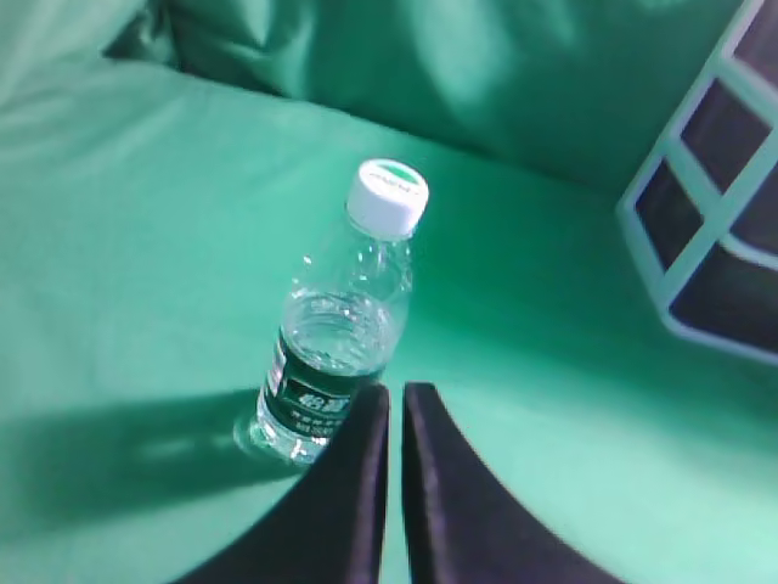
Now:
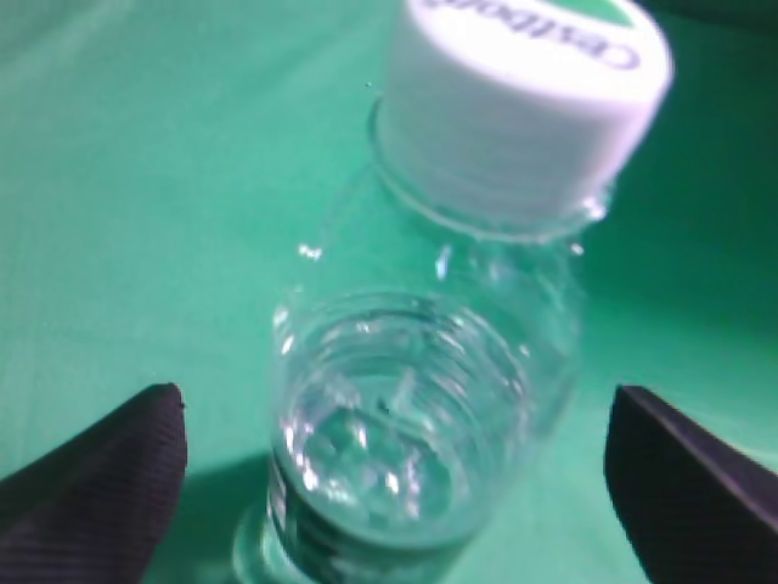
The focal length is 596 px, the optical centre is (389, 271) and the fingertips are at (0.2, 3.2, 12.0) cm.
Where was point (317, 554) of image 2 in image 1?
[292, 399]
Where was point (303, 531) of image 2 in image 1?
[289, 383]
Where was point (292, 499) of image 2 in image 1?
[288, 362]
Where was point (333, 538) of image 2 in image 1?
[306, 380]
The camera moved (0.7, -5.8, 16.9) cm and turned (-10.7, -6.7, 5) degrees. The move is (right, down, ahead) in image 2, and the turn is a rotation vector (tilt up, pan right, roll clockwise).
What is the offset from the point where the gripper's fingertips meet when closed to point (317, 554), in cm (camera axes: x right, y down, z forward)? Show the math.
In image 1: (292, 399)
Lens distortion: small
Without the rotation = (292, 399) rotated by (10.7, 6.7, -5) degrees = (370, 290)
Parallax in y = 290 - 554 = -264 px
Pixels from centre = 290 - 271 = 19 px
Depth = (focal length · move down - pixels from centre · move ahead) / parallax = (596 · (-5.8) - 19 · 16.9) / (-264) = (-3456.8 - 321.1) / (-264) = -3777.9 / (-264) = 14.3 cm
Right of the camera = (x - centre x) · depth / focal length = (317 - 389) · 14.3 / 596 = -1.7 cm
Down from the camera = (y - centre y) · depth / focal length = (554 - 271) · 14.3 / 596 = 6.8 cm
From the fingertips = (right, down, depth) - fingertips = (-1.7, 6.8, 14.3) - (0.2, 3.2, 12.0) = (-1.9, 3.6, 2.3) cm
Between the fingers? no
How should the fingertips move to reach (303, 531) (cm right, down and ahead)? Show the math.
In image 1: (289, 383)
Lens distortion: small
Without the rotation = (289, 383) rotated by (10.7, 6.7, -5) degrees = (366, 275)
Parallax in y = 275 - 531 = -256 px
Pixels from centre = 275 - 271 = 4 px
Depth = (focal length · move down - pixels from centre · move ahead) / parallax = (596 · (-5.8) - 4 · 16.9) / (-256) = (-3456.8 - 67.6) / (-256) = -3524.4 / (-256) = 13.8 cm
Right of the camera = (x - centre x) · depth / focal length = (303 - 389) · 13.8 / 596 = -2.0 cm
Down from the camera = (y - centre y) · depth / focal length = (531 - 271) · 13.8 / 596 = 6.0 cm
From the fingertips = (right, down, depth) - fingertips = (-2.0, 6.0, 13.8) - (0.2, 3.2, 12.0) = (-2.2, 2.8, 1.8) cm
Between the fingers? no
